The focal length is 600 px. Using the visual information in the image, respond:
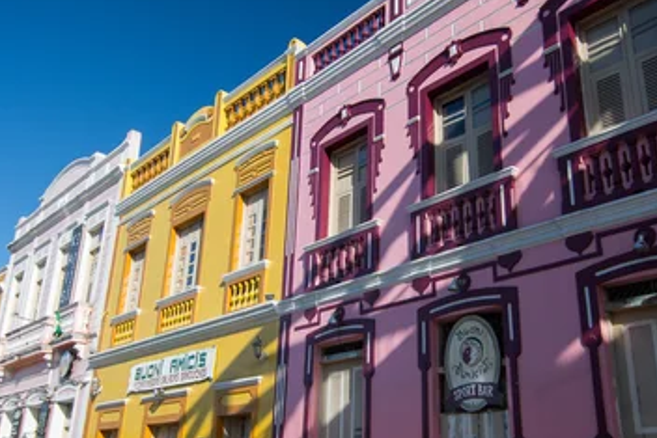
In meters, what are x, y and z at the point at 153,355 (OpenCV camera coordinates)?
(-3.31, 2.64, 11.83)

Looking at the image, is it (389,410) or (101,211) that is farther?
(101,211)

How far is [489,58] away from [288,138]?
13.9 ft

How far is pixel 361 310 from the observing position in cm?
796

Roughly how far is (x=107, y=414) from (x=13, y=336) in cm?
596

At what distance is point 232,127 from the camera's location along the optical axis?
12.1 metres

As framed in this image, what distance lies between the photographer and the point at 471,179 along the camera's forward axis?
7.35 metres

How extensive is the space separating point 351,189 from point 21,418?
11363mm

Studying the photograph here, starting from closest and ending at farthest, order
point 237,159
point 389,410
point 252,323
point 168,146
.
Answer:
point 389,410
point 252,323
point 237,159
point 168,146

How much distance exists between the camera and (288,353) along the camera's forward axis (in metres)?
8.84

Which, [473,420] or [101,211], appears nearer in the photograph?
[473,420]

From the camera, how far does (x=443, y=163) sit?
7.84 meters

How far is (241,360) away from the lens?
9739mm

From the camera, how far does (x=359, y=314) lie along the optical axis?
26.2ft

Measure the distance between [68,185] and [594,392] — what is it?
1651 cm

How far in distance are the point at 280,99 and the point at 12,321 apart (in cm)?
1272

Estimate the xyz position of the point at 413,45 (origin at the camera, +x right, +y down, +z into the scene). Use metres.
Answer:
(1.25, -2.50, 8.83)

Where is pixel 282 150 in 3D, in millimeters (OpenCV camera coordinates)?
(-756, -1174, 10692)

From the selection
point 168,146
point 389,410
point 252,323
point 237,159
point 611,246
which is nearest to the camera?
point 611,246

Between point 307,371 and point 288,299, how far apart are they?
3.91 feet

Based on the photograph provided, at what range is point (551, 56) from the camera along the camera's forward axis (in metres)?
6.71

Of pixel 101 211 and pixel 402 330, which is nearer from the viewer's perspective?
pixel 402 330

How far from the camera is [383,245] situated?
315 inches
